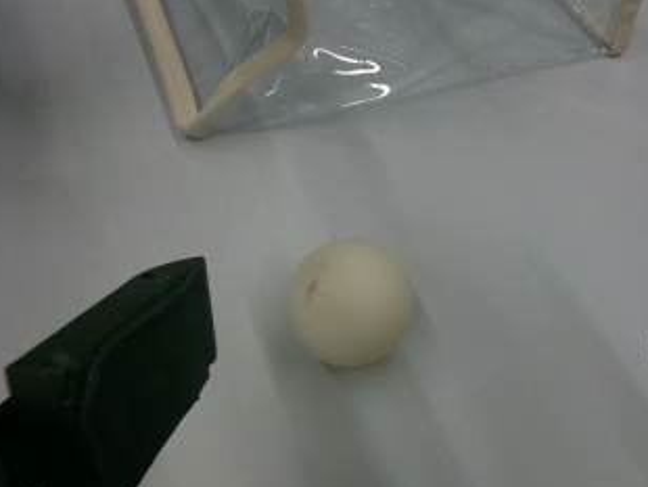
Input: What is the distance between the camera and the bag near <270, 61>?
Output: Estimated at 17.6 centimetres.
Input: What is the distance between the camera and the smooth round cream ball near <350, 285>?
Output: Estimated at 12.7 centimetres.
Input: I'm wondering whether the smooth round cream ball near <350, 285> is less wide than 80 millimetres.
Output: yes
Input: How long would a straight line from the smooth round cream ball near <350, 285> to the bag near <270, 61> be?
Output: Best guess: 10.2 centimetres.
